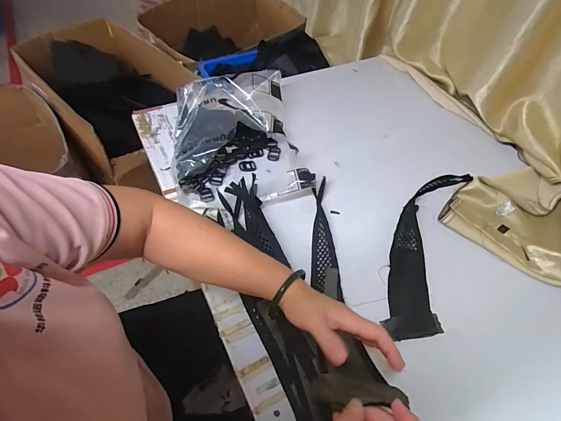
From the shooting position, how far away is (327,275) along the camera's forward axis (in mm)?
581

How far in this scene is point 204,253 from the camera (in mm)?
405

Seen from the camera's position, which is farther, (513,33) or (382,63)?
(382,63)

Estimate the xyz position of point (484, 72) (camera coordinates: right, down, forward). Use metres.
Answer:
(0.477, -0.322, 0.792)

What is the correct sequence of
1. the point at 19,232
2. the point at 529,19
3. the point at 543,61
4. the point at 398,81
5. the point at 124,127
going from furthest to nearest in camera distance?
the point at 124,127 > the point at 398,81 > the point at 543,61 > the point at 529,19 > the point at 19,232

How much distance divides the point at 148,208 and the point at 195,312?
33.5 cm

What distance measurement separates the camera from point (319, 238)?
62.8 centimetres

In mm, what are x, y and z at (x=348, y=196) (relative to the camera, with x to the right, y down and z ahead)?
(141, -29, 707)

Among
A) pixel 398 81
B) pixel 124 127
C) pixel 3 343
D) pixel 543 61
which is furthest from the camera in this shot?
pixel 124 127

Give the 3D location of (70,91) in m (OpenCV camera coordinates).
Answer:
(-0.773, -0.437, 1.243)

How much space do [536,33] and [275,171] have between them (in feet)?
2.055

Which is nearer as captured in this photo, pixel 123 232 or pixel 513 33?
pixel 123 232

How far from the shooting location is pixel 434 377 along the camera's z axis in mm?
507

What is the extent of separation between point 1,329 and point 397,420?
0.331 metres

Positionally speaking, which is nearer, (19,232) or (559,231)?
(19,232)

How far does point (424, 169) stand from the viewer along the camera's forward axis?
75.3 centimetres

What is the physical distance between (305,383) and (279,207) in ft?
1.056

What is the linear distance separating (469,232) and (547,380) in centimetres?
26.1

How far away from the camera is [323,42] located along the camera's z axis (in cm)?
134.9

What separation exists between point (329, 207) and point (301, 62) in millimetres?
803

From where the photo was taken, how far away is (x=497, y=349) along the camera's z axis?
0.545 m

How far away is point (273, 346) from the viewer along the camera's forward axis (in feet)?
1.666

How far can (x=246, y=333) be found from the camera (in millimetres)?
523
